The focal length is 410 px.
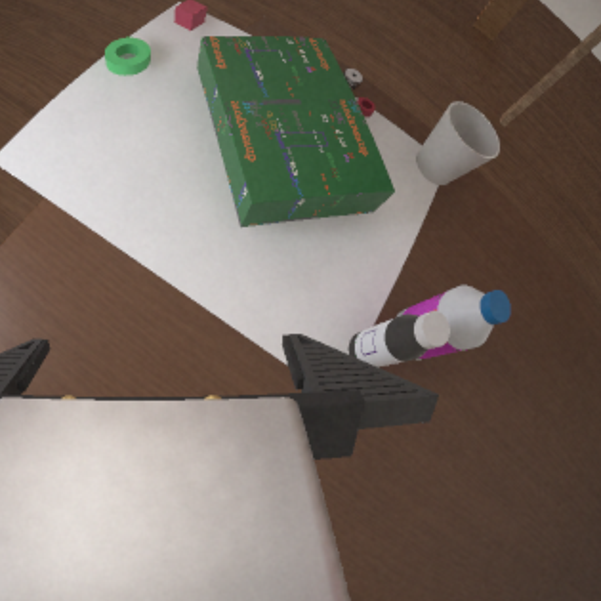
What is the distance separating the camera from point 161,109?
454 millimetres

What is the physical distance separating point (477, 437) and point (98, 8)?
6.515 ft

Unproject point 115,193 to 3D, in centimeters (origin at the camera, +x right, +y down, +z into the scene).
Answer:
(-19.8, -12.0, 41.0)

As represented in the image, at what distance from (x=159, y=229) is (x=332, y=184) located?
0.629 ft

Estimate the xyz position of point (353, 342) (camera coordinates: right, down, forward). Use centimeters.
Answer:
(5.8, 4.5, 44.4)

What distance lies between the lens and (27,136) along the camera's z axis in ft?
1.281

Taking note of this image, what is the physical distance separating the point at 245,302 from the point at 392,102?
0.403 m

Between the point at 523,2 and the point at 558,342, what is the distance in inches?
97.04

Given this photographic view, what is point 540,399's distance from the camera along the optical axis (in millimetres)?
544

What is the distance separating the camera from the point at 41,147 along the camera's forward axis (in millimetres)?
393

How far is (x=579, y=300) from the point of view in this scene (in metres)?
0.631

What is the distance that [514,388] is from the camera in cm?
52.8

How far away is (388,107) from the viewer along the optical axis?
578 millimetres

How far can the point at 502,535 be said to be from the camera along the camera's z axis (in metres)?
0.473

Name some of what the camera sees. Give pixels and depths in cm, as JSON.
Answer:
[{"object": "box", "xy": [289, 130], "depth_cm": 43.2}, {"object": "cup", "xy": [451, 151], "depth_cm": 48.7}, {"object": "cube", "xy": [189, 14], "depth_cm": 47.5}, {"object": "bottle", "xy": [399, 338], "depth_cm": 36.2}]
